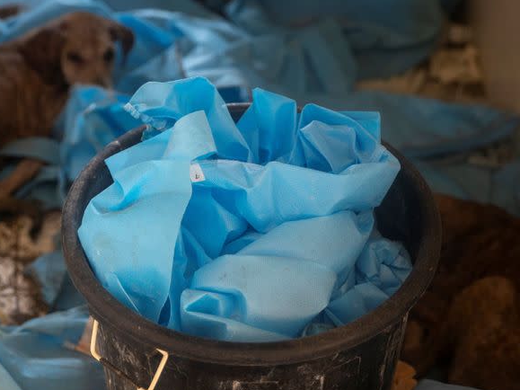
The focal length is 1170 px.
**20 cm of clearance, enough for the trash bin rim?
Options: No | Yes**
No

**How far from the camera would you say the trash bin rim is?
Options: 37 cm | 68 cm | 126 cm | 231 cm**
126 cm

